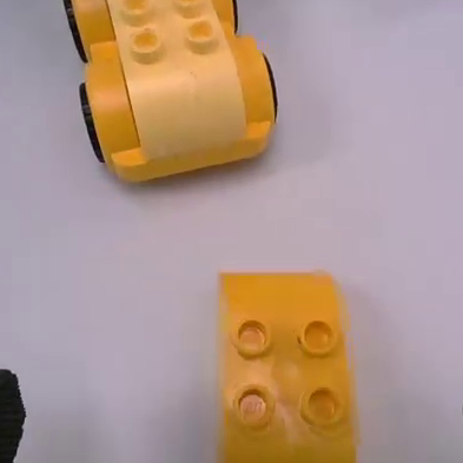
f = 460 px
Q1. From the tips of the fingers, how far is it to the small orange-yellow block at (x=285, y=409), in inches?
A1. The Euclidean distance from the gripper fingertips to the small orange-yellow block at (x=285, y=409) is 0.5 in.

